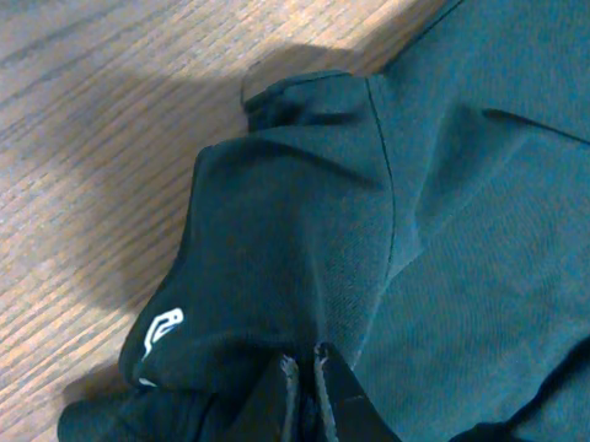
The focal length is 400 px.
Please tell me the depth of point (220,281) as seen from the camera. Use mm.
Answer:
135 mm.
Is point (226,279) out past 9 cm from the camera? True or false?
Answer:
True.
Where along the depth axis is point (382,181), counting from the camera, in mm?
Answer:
173 mm.
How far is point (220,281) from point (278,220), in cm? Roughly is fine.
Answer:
3 cm.
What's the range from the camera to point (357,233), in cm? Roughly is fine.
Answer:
15 cm.
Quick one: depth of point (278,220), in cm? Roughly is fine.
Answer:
15 cm.
